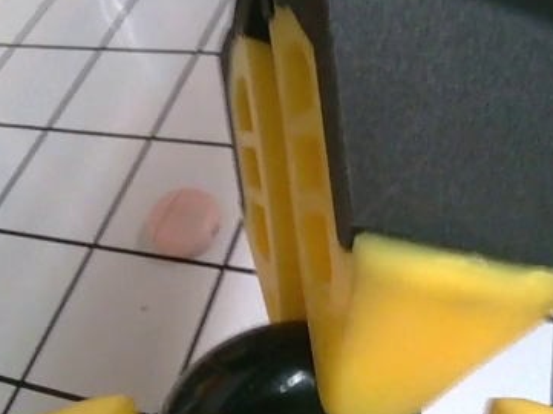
Query: Verify: width of the pink disc > 100 mm?
[A] No
[B] Yes
Result: [A]
Query: Estimate how far from the lens the pink disc is.
[A] 391 mm
[B] 196 mm
[C] 98 mm
Result: [A]
